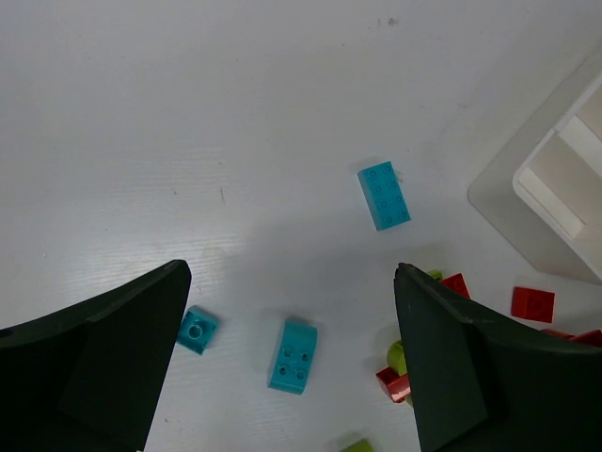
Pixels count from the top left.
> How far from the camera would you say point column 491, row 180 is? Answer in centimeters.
The depth of point column 491, row 180 is 34.8 centimeters.
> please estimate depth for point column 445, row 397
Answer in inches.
In this image, the depth of point column 445, row 397 is roughly 3.6 inches.
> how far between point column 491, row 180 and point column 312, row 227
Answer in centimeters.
Measured point to point, point column 491, row 180 and point column 312, row 227 are 17.6 centimeters apart.
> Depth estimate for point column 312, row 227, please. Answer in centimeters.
The distance between the lens and point column 312, row 227 is 37.4 centimeters.
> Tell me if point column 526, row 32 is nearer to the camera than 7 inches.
No.
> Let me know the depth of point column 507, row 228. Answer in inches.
In camera coordinates, point column 507, row 228 has a depth of 14.6 inches.
